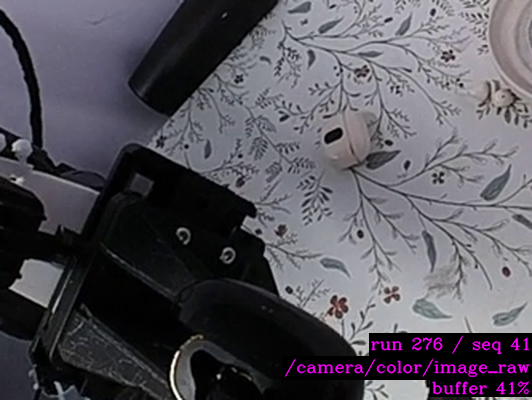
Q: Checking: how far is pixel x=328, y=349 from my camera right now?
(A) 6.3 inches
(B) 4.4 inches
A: B
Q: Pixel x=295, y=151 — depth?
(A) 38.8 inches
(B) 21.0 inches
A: B
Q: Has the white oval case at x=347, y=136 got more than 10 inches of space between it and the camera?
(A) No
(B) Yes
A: B
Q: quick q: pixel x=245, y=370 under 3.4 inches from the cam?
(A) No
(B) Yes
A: A
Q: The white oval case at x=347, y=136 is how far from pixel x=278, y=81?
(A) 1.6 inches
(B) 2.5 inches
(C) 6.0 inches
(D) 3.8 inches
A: C
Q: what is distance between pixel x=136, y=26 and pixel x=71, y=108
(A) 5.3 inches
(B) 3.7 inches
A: A
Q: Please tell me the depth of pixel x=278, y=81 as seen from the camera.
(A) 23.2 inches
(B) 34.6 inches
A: A
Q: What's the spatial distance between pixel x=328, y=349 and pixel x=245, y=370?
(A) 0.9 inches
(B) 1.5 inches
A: A
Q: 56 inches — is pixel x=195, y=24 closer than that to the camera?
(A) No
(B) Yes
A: B
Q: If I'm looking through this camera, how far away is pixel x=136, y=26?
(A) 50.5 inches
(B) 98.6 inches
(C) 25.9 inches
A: C
